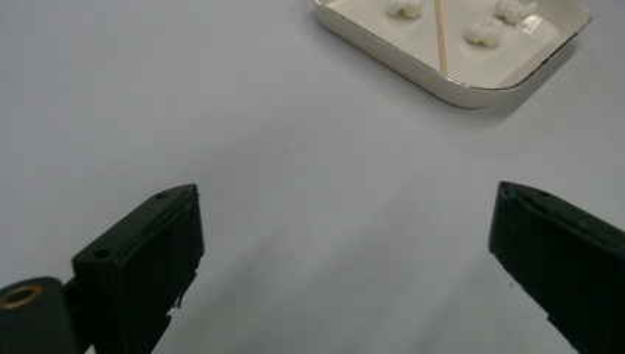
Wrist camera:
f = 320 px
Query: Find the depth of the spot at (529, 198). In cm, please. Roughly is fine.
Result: 8
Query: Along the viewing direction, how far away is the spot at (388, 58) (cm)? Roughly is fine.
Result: 19
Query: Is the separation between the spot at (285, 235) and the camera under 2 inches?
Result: nope
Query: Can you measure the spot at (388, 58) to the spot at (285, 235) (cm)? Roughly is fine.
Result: 12
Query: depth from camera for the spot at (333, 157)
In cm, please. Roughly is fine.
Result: 15
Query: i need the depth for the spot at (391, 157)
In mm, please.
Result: 156
